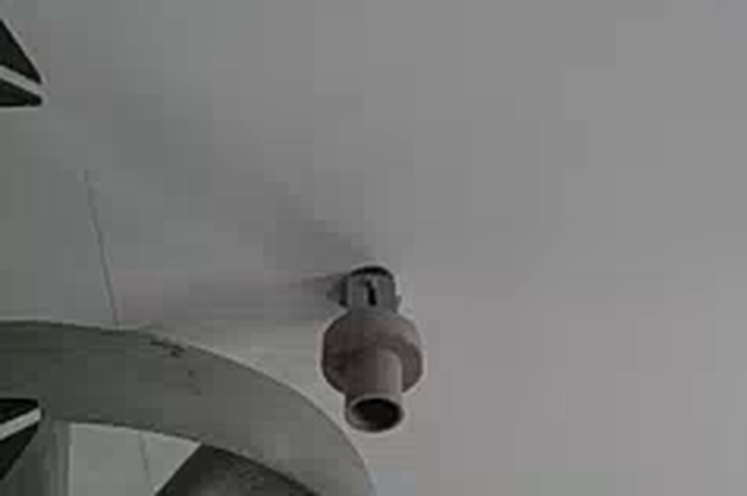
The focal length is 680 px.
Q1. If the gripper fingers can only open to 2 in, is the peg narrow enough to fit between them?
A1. no

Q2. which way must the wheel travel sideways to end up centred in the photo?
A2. right

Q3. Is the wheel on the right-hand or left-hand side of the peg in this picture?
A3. left

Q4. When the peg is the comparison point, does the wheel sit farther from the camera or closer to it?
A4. closer

